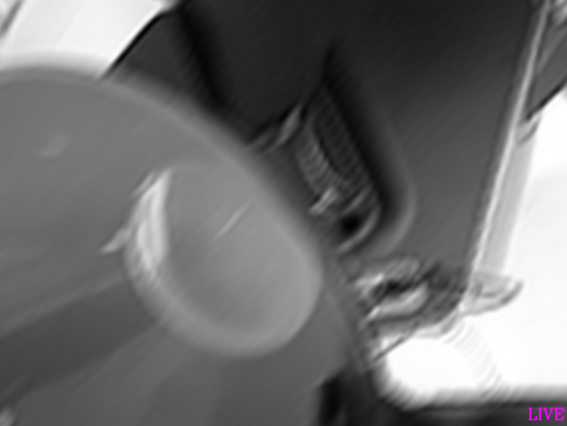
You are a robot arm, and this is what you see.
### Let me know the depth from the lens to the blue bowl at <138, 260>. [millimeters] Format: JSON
{"answer_mm": 202}

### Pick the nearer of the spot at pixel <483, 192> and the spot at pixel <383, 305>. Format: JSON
{"answer": "spot at pixel <483, 192>"}

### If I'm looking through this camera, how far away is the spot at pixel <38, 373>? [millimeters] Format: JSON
{"answer_mm": 179}

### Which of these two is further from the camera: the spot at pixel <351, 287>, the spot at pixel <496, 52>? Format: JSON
{"answer": "spot at pixel <496, 52>"}

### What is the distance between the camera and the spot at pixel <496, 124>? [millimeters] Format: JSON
{"answer_mm": 393}

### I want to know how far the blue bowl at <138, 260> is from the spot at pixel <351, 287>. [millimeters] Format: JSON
{"answer_mm": 136}

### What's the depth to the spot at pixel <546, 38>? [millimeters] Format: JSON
{"answer_mm": 363}

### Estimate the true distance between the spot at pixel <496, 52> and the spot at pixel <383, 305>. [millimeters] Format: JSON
{"answer_mm": 292}

